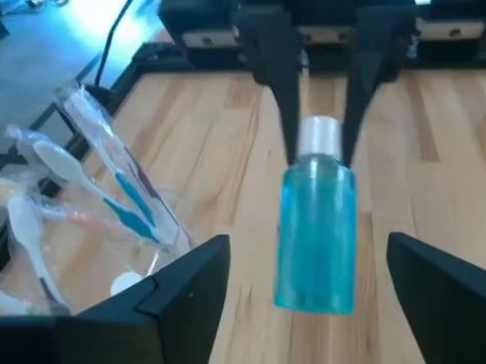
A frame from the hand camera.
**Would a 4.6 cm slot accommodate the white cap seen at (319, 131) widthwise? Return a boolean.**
true

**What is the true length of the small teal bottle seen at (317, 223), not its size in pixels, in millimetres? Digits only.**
91

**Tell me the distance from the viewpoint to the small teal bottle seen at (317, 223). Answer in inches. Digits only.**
5.7

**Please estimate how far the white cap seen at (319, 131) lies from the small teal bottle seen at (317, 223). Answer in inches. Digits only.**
1.8

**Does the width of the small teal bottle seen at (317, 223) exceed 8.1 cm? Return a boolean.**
false

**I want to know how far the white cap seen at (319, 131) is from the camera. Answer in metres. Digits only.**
0.158

